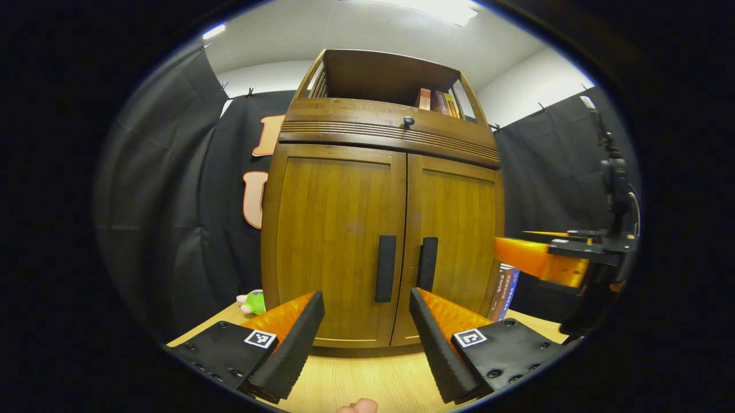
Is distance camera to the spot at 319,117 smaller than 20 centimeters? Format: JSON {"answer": false}
